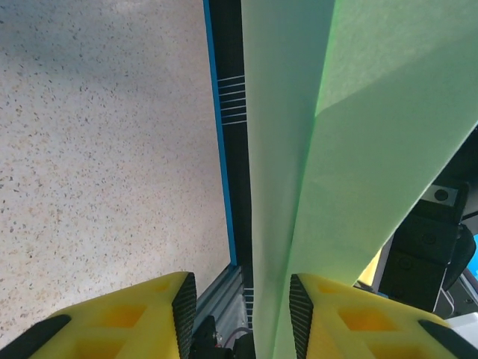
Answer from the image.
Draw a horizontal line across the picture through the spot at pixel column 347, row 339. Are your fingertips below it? no
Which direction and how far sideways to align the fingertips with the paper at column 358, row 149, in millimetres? 32 millimetres to the right
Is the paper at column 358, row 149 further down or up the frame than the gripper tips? up
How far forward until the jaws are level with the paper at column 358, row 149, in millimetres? about 10 millimetres
